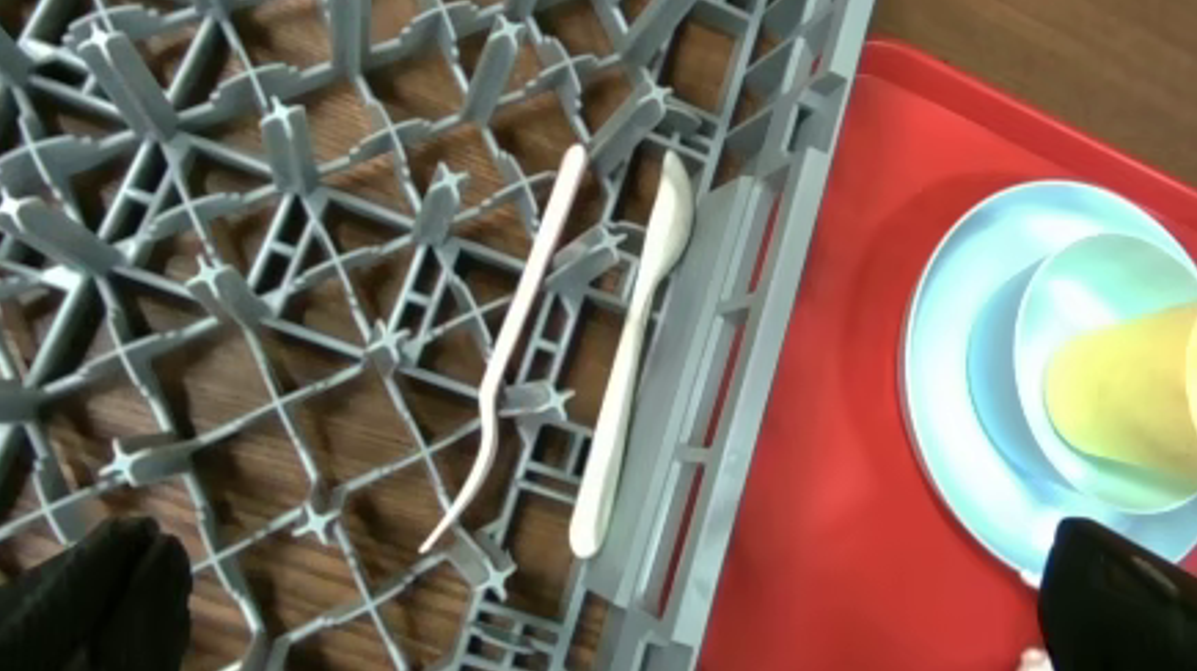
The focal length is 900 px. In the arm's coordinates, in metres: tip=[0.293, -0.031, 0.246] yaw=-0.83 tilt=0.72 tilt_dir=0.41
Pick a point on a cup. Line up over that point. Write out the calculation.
Cup: pixel (1192, 400)
Going straight down, the gripper lands at: (427, 478)
Error right in the picture ≈ 0.273 m
Error up in the picture ≈ 0.030 m
Picture right, in the arm's axes = (cos(yaw), sin(yaw)) = (cos(-0.83), sin(-0.83)) = (0.675, -0.738)
Picture up, in the arm's axes = (-sin(yaw), cos(yaw)) = (0.738, 0.675)
Move = error right * picture right + error up * picture up = 0.273 * (0.675, -0.738) + 0.030 * (0.738, 0.675) = (0.206, -0.181) m
Goal = tip + move = (0.293, -0.031) + (0.206, -0.181) = (0.499, -0.212) m
Distance to move = sqrt(0.206^2 + (-0.181)^2) = 0.274 m
Already lined up (within 0.02 m)? 0.274 >= 0.02, so no
